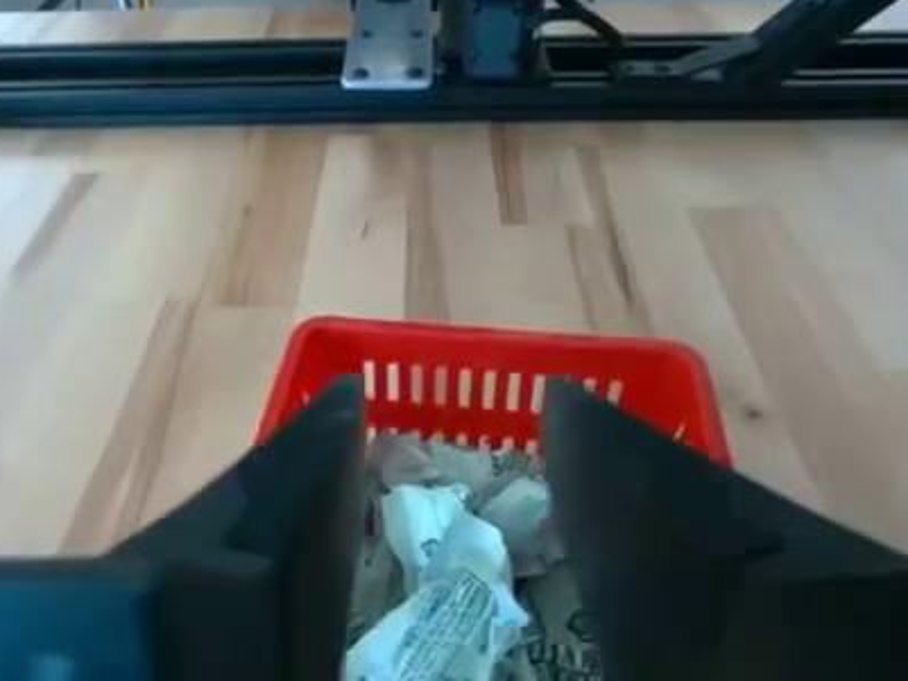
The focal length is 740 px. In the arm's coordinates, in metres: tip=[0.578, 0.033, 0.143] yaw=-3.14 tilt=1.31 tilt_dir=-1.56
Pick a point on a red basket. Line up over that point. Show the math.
Red basket: at (451, 376)
Where the gripper would land: (449, 622)
Error right in the image: about 0.005 m
Error up in the image: about 0.078 m
Image right, in the arm's axes = (cos(yaw), sin(yaw)) = (cos(-3.14), sin(-3.14)) = (-1.000, -0.002)
Image up, in the arm's axes = (-sin(yaw), cos(yaw)) = (0.002, -1.000)
Move = error right * image right + error up * image up = 0.005 * (-1.000, -0.002) + 0.078 * (0.002, -1.000) = (-0.005, -0.078) m
Target = tip + move = (0.578, 0.033) + (-0.005, -0.078) = (0.573, -0.045) m
Distance to move = sqrt((-0.005)^2 + (-0.078)^2) = 0.078 m
Lined up before moving (within 0.02 m)? 0.078 >= 0.02, so no
